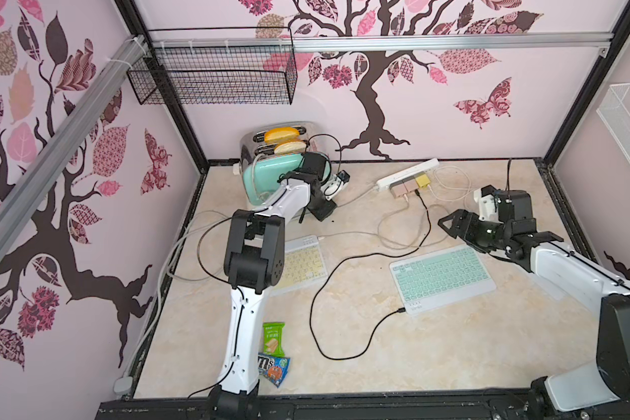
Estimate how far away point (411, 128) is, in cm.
119.2
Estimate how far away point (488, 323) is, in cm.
88.9
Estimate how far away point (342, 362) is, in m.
0.832
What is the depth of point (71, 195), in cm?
71.7
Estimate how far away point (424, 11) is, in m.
0.901
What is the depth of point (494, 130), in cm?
118.3
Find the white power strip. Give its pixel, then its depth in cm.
(383, 185), 113.0 cm
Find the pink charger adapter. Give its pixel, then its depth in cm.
(400, 190), 113.1 cm
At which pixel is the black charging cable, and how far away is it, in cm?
(422, 200), 113.0 cm
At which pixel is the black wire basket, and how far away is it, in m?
(245, 65), 0.957 m
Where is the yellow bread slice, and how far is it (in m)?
(278, 134), 1.032 m
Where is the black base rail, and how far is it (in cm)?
(481, 417), 76.2 cm
